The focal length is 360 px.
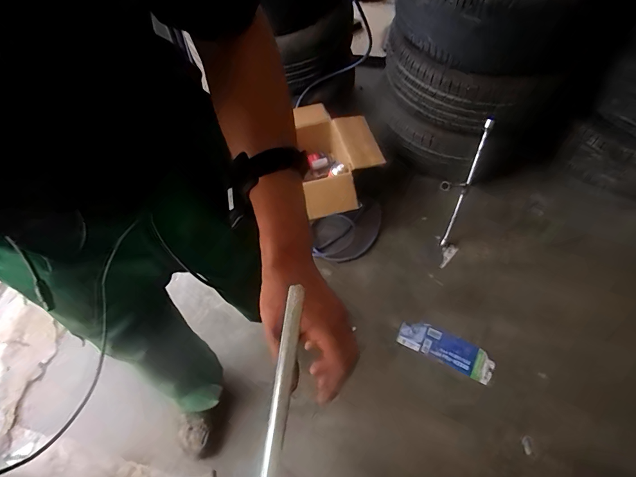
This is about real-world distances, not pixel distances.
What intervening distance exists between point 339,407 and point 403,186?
2.492 feet

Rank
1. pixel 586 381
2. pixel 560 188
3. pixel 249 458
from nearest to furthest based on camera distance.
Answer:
1. pixel 249 458
2. pixel 586 381
3. pixel 560 188

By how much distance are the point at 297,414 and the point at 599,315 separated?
0.969 m

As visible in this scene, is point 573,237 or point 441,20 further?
point 573,237

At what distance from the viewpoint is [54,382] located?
1.129 meters

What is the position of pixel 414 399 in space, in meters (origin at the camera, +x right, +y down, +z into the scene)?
(0.283, 0.474, 1.066)

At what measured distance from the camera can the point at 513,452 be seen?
969 mm

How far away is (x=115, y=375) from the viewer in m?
1.038

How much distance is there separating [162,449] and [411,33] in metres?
1.401

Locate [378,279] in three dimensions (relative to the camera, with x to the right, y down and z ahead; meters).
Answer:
(0.206, 0.140, 1.240)

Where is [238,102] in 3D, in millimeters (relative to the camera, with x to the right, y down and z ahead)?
(-78, -132, 352)

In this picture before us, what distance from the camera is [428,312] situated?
1182 millimetres

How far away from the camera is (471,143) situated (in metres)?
1.203

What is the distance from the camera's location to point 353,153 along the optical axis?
49.67 inches

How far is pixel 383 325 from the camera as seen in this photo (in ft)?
3.842

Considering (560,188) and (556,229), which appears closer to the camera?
(556,229)

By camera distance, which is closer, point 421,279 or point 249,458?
point 249,458

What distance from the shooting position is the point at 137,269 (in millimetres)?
538

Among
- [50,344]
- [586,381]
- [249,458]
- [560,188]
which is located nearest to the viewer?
[249,458]

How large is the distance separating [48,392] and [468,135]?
1.555 m

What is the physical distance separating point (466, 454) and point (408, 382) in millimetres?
228

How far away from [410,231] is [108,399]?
1070 millimetres

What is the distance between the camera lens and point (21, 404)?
42.98 inches
